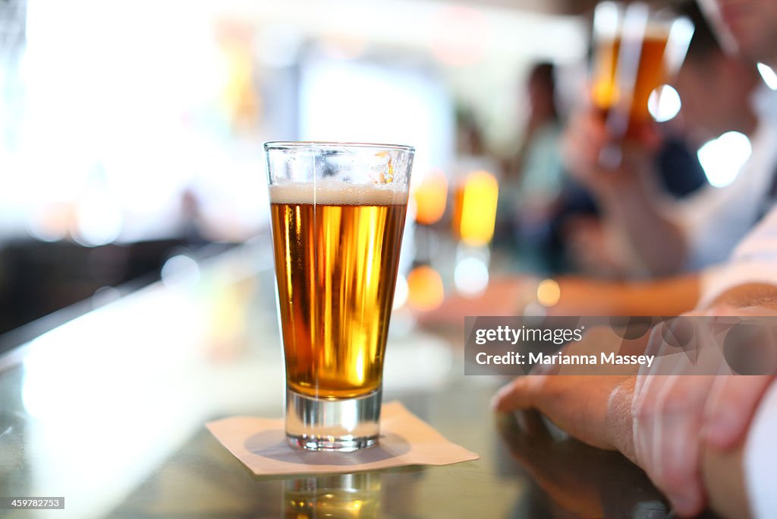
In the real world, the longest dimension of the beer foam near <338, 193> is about 2.7 inches.
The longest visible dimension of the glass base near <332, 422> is 1.8 inches.
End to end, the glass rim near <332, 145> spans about 3.0 inches.
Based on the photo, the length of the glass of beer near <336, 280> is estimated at 6.1 inches.
